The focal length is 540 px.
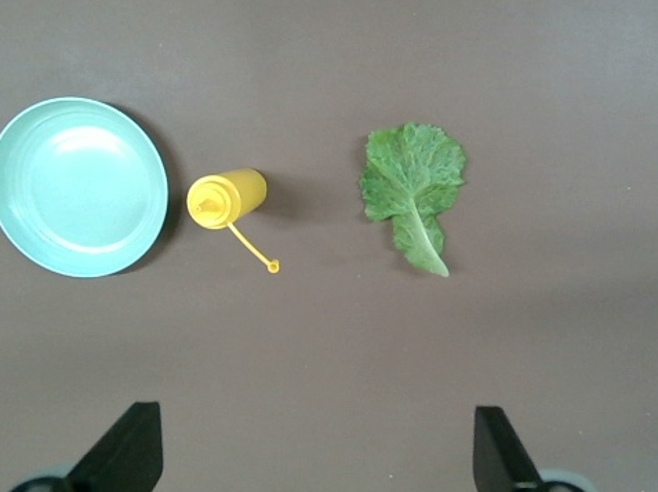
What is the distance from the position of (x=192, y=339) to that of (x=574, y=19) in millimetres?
565

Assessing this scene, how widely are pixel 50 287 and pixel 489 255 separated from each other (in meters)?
0.518

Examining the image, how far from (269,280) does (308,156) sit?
152 millimetres

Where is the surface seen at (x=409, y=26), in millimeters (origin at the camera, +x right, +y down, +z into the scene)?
(86, -237, 562)

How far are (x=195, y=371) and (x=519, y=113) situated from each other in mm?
485

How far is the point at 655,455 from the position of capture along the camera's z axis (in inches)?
25.51

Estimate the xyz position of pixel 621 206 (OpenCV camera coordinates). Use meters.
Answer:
(0.333, -0.045, 0.587)

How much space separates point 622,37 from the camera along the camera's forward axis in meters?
0.549

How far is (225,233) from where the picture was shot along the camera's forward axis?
24.53 inches

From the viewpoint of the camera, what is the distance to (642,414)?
638mm

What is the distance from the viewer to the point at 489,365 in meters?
0.637

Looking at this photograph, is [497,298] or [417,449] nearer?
[497,298]

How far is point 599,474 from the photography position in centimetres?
65.8

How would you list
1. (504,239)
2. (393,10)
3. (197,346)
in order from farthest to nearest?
1. (197,346)
2. (504,239)
3. (393,10)

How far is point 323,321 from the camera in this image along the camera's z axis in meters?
0.639

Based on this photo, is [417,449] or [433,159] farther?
[417,449]

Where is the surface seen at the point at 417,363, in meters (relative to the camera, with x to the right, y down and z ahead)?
(0.107, 0.141, 0.642)

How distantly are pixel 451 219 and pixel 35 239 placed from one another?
476 millimetres

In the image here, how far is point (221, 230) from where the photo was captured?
623 millimetres

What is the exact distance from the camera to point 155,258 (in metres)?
0.635

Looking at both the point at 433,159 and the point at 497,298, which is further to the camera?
the point at 497,298

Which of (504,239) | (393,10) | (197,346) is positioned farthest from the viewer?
(197,346)

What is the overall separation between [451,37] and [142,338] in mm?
498
